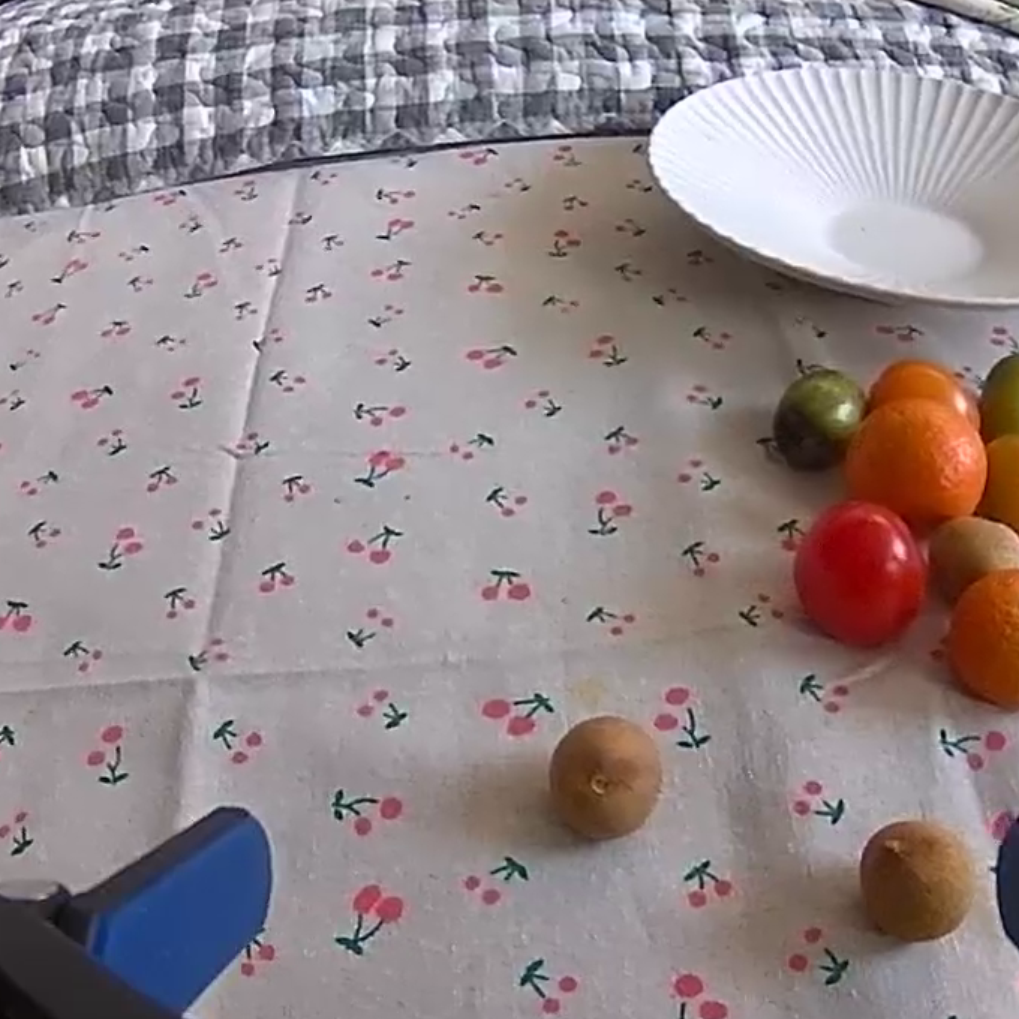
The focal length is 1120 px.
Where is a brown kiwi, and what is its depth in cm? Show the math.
Pixel: (603, 770)
Endpoints: (606, 717), (606, 839)
Apparent size = 839 - 717 = 122 px
True size ~ 2.9 cm
Depth = focal length * true size / apparent size = 1120 * 2.9 / 122 = 26.6 cm
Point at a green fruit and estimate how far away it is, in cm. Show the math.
Pixel: (818, 412)
Endpoints: (791, 464), (840, 373)
Apparent size = sqrt((840 - 791)**2 + (464 - 373)**2) = 103 px
True size ~ 3.3 cm
Depth = focal length * true size / apparent size = 1120 * 3.3 / 103 = 35.9 cm
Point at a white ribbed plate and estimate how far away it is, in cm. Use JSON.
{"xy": [877, 183], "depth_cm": 47.4}
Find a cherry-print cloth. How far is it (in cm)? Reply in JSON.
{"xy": [286, 493], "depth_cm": 34.6}
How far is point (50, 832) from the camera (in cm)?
25.6
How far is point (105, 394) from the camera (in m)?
0.386
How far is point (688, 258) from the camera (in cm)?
44.0
